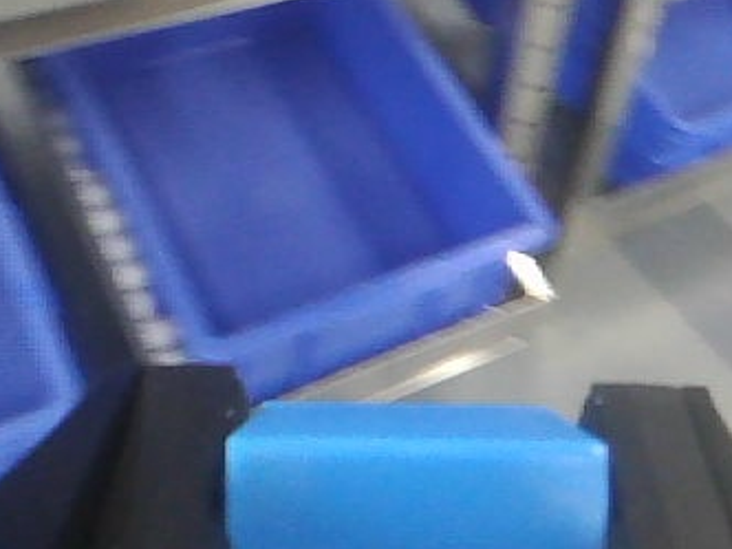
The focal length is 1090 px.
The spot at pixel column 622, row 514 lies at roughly 9 centimetres from the camera.
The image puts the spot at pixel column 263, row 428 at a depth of 11 centimetres.
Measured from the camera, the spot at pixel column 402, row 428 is 10 centimetres away.
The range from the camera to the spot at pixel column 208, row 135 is 107 centimetres.
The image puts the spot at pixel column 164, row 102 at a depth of 108 centimetres.
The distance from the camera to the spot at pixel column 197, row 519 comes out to 9 centimetres.
